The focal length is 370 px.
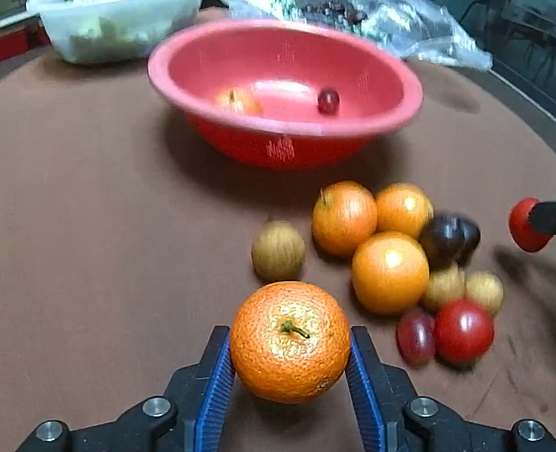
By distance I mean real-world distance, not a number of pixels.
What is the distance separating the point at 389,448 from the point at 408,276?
10.8 cm

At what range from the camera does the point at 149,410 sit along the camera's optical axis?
0.07 m

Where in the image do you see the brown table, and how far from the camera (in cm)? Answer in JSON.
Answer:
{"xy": [64, 232], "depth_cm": 19.3}

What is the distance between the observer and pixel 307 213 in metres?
0.22

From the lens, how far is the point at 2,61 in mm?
1424

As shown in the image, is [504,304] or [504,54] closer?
[504,304]

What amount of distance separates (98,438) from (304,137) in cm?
16.1

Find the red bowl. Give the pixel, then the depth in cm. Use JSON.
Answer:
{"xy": [360, 129], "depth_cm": 19.0}

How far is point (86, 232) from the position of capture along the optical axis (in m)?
0.20

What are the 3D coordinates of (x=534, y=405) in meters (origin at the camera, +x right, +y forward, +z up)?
(0.142, 0.146, -0.097)

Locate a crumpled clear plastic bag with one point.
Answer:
(360,7)

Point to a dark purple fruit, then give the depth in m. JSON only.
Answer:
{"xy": [449, 236], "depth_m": 0.166}

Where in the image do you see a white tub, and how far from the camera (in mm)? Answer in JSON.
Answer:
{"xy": [111, 19], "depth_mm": 293}

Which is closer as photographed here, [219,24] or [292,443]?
[292,443]

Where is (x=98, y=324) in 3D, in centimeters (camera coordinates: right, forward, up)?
(-8.8, 15.9, -4.7)

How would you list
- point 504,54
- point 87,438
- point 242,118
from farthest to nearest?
point 504,54 > point 242,118 > point 87,438

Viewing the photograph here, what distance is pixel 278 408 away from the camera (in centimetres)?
14.4

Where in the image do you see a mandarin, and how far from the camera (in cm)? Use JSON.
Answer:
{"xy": [289, 342], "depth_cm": 10.0}

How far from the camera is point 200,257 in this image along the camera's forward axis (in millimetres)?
193

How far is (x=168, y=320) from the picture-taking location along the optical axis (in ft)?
0.55

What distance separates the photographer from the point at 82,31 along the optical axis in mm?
298

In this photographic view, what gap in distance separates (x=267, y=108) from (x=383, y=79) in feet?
0.33

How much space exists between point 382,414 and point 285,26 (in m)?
0.33
